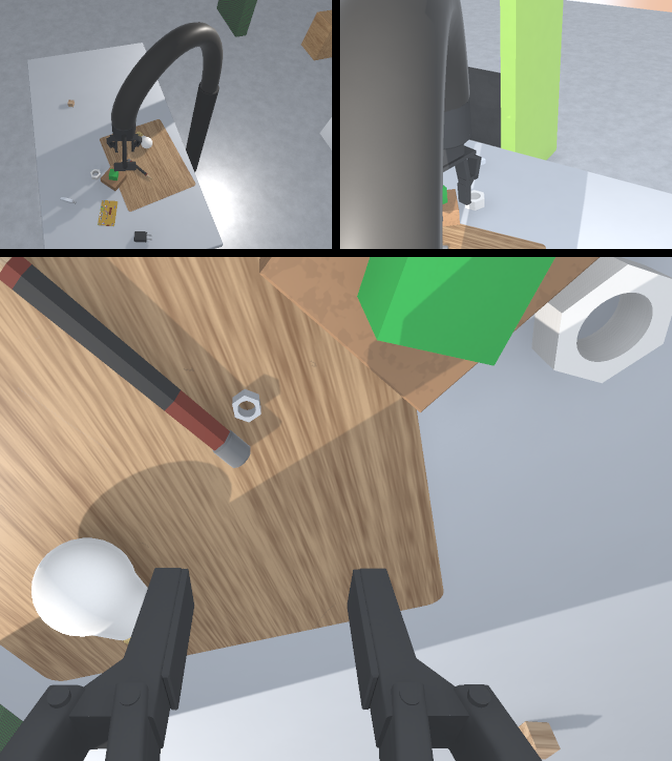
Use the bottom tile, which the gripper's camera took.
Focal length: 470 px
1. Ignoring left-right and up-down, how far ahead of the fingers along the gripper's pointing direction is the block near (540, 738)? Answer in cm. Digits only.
6.6
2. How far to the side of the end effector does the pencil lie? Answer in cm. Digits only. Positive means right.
-4.9
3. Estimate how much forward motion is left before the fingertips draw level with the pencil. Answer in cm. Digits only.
5.6
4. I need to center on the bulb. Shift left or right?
left
